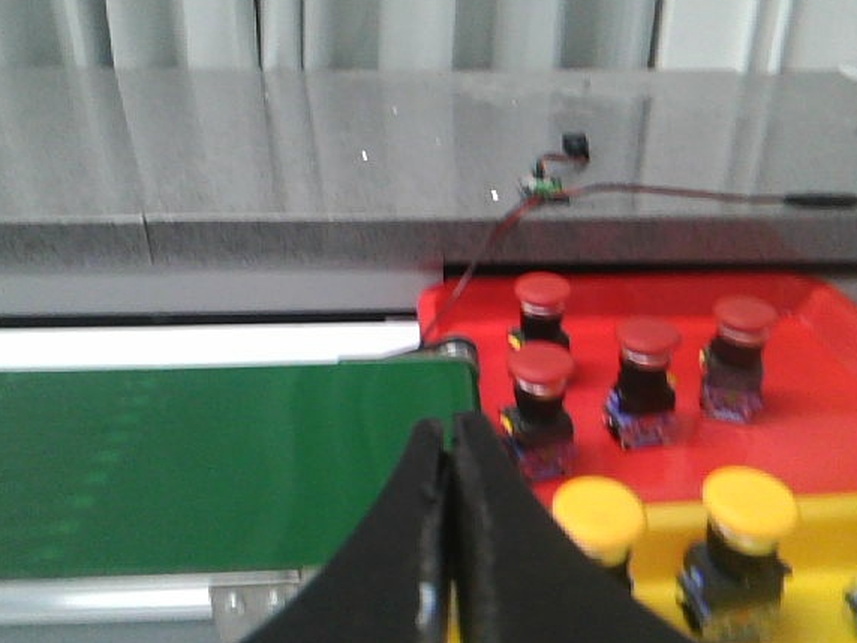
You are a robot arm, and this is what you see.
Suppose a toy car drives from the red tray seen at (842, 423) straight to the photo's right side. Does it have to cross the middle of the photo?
no
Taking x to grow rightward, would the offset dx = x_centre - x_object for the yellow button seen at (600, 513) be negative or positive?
negative
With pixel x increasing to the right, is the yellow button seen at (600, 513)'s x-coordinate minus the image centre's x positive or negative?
positive
